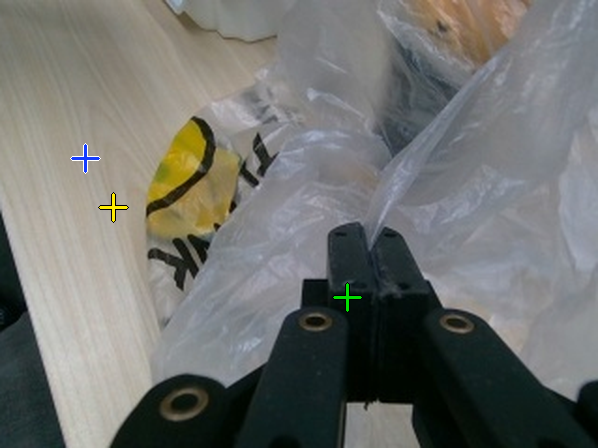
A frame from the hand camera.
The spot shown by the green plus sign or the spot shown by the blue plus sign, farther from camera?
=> the spot shown by the blue plus sign
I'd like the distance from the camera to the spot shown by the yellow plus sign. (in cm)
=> 24.8 cm
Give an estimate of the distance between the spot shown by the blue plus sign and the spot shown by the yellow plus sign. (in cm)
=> 4.6 cm
